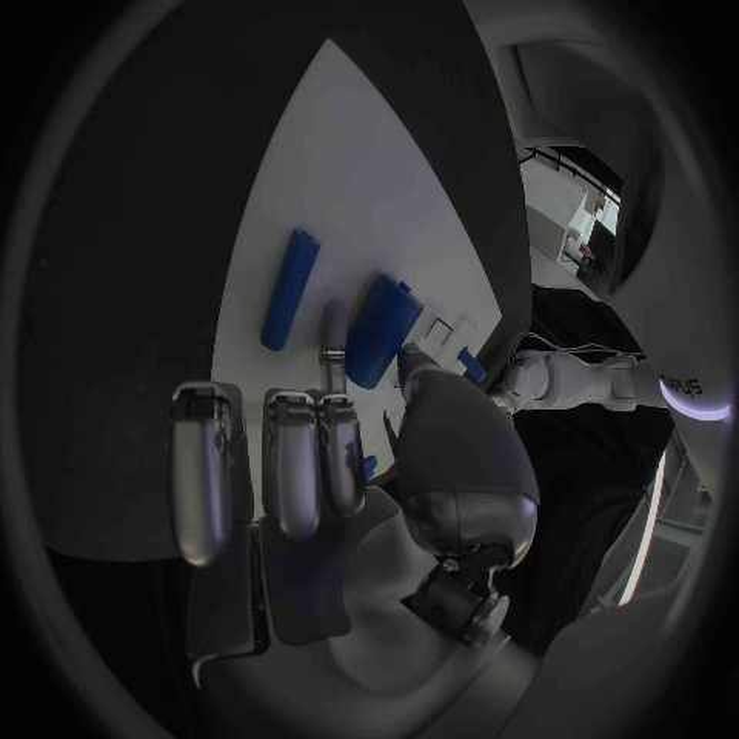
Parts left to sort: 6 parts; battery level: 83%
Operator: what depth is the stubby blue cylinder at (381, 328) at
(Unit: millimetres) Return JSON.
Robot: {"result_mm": 127}
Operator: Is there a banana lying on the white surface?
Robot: No, there is not.
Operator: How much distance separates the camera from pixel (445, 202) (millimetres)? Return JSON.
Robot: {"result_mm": 126}
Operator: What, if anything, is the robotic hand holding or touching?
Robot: The hand appears to have a thick blue cylindrical object between its thumb and a finger.
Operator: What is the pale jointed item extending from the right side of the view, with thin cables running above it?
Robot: A robot arm.
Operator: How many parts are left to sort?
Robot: There are 6 parts left to sort.
